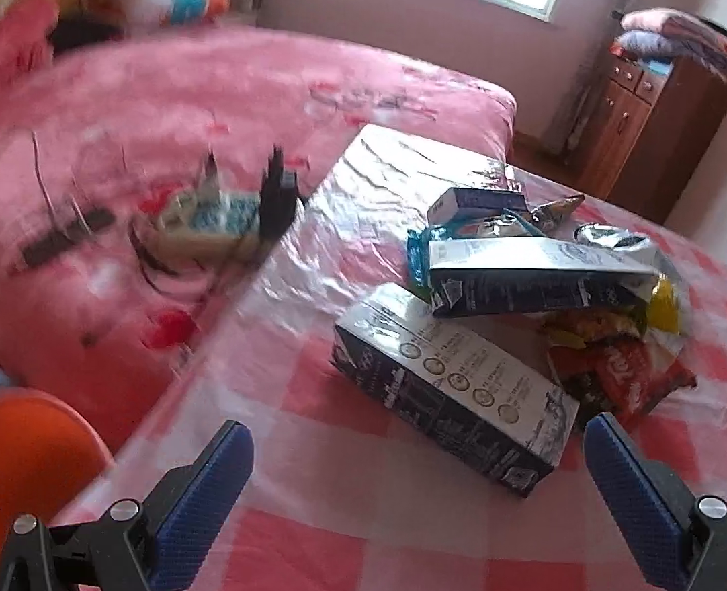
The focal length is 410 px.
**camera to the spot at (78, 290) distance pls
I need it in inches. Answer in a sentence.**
From the viewpoint of this photo, the spot at (78, 290) is 14.0 inches away.

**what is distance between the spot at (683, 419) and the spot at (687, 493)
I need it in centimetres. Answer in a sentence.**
Between the spot at (683, 419) and the spot at (687, 493), the distance is 25.3 centimetres.

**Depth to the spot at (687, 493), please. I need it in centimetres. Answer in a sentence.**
The distance between the lens and the spot at (687, 493) is 5.9 centimetres.

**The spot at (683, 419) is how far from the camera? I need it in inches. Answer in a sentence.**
The spot at (683, 419) appears at a camera distance of 9.2 inches.

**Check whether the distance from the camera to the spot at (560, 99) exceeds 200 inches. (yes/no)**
no

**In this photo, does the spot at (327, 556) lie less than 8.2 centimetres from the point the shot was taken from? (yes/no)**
no

